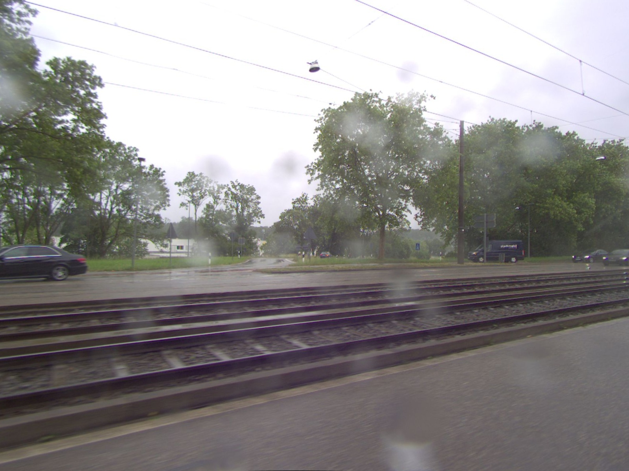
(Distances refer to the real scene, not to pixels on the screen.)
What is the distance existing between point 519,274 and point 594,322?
465 inches

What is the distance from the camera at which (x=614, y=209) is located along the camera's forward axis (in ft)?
177

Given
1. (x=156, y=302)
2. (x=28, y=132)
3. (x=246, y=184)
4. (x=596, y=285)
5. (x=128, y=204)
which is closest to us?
(x=156, y=302)

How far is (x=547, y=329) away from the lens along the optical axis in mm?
6661

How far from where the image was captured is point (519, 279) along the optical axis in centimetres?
1664

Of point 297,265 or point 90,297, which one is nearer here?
point 90,297

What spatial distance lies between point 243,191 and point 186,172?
11.8 m

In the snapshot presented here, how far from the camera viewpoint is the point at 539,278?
17.6 metres

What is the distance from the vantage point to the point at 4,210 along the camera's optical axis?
39.7 m

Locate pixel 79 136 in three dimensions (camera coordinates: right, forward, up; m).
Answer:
(-13.04, 20.94, 5.28)

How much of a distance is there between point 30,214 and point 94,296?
40570 millimetres

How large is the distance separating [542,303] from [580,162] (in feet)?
168

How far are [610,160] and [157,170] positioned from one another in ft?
203

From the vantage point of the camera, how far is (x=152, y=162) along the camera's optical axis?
153 ft

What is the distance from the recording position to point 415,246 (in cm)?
5002

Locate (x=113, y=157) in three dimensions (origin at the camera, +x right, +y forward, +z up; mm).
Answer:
(-24284, 45681, 9068)

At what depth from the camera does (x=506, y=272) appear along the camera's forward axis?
58.7ft

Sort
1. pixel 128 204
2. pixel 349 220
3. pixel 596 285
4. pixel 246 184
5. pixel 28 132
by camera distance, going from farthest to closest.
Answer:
1. pixel 246 184
2. pixel 128 204
3. pixel 349 220
4. pixel 28 132
5. pixel 596 285

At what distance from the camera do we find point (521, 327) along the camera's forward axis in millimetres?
6404

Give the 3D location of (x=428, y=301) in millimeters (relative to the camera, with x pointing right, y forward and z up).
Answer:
(2827, 9776, -1575)

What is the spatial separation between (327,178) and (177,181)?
144ft

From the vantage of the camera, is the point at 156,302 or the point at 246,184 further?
the point at 246,184

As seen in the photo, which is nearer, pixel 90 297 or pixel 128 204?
pixel 90 297
